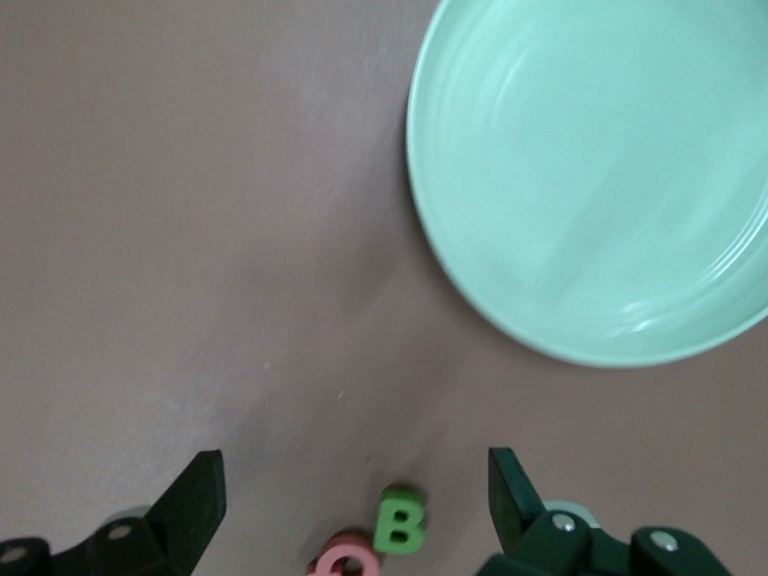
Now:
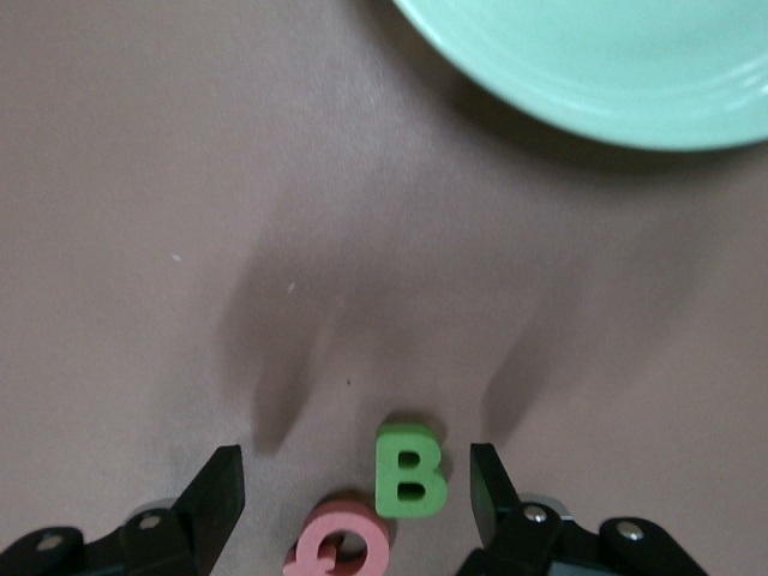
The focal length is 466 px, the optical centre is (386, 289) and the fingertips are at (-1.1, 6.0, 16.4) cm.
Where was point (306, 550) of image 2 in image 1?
[323, 566]
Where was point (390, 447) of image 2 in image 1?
[390, 506]
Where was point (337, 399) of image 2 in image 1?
[358, 468]
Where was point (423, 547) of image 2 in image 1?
[400, 573]
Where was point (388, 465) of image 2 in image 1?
[387, 518]
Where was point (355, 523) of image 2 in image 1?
[359, 553]
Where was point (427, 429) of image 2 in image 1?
[416, 497]
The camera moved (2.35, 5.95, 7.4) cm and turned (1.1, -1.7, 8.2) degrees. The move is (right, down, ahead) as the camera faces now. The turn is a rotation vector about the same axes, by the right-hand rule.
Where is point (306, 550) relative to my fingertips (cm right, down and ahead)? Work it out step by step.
Match in image 1: (323, 566)
Lens distortion: small
Without the rotation = (323, 566) rotated by (-1.1, 1.7, -8.2) degrees = (377, 583)
Disparity in x = 377 − 306 = 71 px
Pixels from centre = 377 − 386 = -9 px
Depth = (focal length × move right − pixels from centre × move ahead) ÷ disparity = (466 × 2.35 − (-9) × 7.4) ÷ 71 = (1095.1 − (-66.6)) ÷ 71 = 1161.7 ÷ 71 = 16.4 cm
Right of the camera = (x − centre x) × depth ÷ focal length = (306 − 386) × 16.4 ÷ 466 = -2.8 cm
Down from the camera = (y − centre y) × depth ÷ focal length = (550 − 289) × 16.4 ÷ 466 = 9.2 cm
Offset = (right, down, depth) − fingertips = (-2.8, 9.2, 16.4) − (-1.1, 6.0, 16.4) = (-1.7, 3.2, 0.0) cm
Between the fingers? no
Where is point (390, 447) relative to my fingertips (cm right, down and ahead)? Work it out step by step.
Match in image 1: (390, 506)
Lens distortion: small
Without the rotation = (390, 506) rotated by (-1.1, 1.7, -8.2) degrees = (436, 514)
Disparity in y = 514 − 447 = 67 px
Pixels from centre = 514 − 289 = 225 px
Depth = (focal length × move down − pixels from centre × move ahead) ÷ disparity = (466 × 5.95 − 225 × 7.4) ÷ 67 = (2772.7 − 1665) ÷ 67 = 1107.7 ÷ 67 = 16.5 cm
Right of the camera = (x − centre x) × depth ÷ focal length = (390 − 386) × 16.5 ÷ 466 = 0.1 cm
Down from the camera = (y − centre y) × depth ÷ focal length = (447 − 289) × 16.5 ÷ 466 = 5.6 cm
Offset = (right, down, depth) − fingertips = (0.1, 5.6, 16.5) − (-1.1, 6.0, 16.4) = (1.2, -0.4, 0.1) cm
Between the fingers? yes
